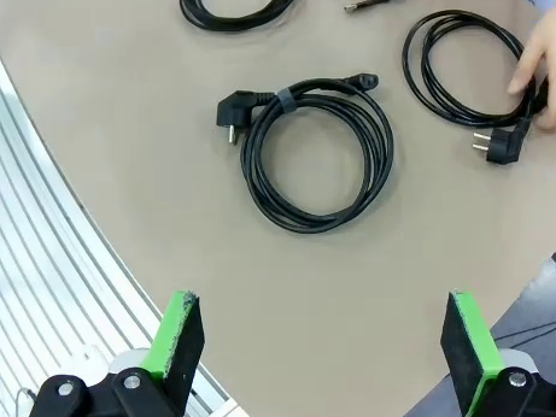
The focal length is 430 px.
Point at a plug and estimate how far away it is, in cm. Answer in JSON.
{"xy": [233, 110], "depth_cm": 43.3}
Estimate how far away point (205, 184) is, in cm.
44.5
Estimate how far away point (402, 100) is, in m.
0.466
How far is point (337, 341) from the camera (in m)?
0.399
